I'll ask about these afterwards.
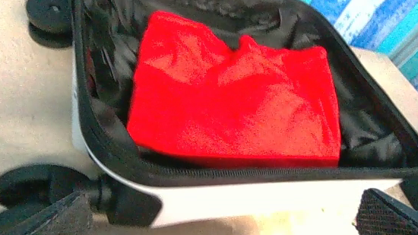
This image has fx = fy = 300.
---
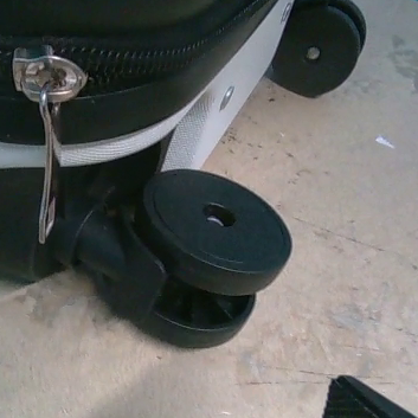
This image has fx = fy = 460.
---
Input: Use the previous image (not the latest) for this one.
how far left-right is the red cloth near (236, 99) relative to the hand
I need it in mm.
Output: 14 mm right
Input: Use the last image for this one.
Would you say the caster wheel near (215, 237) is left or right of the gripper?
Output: right
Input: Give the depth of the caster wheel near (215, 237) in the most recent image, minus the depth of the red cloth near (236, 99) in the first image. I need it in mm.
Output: -176 mm
